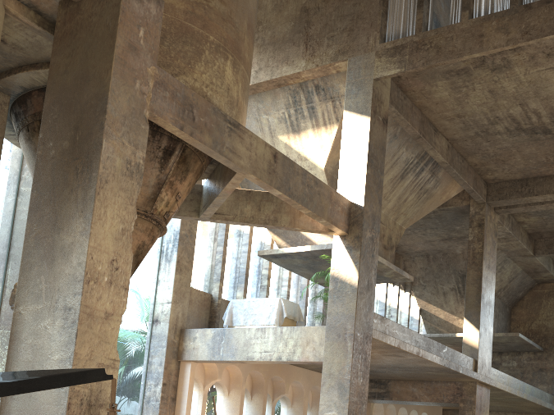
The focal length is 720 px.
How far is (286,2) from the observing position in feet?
54.6

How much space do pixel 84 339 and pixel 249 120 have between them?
35.1 feet

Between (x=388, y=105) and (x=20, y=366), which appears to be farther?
(x=388, y=105)

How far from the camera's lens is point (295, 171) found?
1242 cm

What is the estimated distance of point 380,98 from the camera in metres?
14.8

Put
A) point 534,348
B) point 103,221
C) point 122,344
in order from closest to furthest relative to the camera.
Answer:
point 103,221
point 534,348
point 122,344

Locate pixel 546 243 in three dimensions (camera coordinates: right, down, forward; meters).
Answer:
(8.96, 1.22, 24.54)

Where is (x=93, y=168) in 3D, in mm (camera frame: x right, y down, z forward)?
(-1895, -395, 7601)

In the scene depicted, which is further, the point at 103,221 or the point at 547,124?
the point at 547,124

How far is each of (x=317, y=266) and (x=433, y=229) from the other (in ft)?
20.6

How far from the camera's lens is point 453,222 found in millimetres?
22167

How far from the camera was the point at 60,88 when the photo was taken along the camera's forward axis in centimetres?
836

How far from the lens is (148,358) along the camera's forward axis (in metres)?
15.6

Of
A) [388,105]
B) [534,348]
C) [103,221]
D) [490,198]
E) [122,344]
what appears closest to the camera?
[103,221]

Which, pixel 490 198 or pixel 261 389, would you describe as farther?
pixel 490 198

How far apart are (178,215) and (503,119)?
797 cm

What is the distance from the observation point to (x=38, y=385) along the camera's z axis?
668 millimetres

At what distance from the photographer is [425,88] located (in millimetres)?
16036

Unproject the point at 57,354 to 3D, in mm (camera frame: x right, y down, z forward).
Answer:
(-2205, 1460, 7051)

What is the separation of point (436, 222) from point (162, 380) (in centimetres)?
1069

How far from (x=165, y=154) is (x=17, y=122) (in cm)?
235

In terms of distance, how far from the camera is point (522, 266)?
84.9 ft

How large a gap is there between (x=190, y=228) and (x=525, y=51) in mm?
7724
